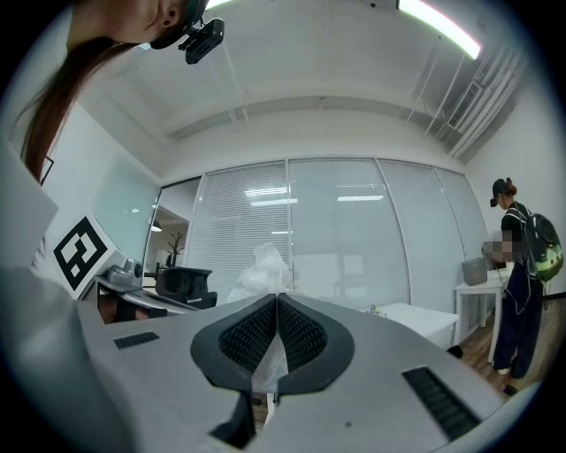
[request] What is the distance between the camera and the spot at (390,218)? Round it.
[reply] About 1.0 meters from the camera.
[request] Range to the spot at (295,186)? Round it.
[reply] I'd say 1.3 meters.
[request] Along the viewing direction, how far away is the spot at (177,295)? Round it.
[reply] Roughly 0.5 meters.
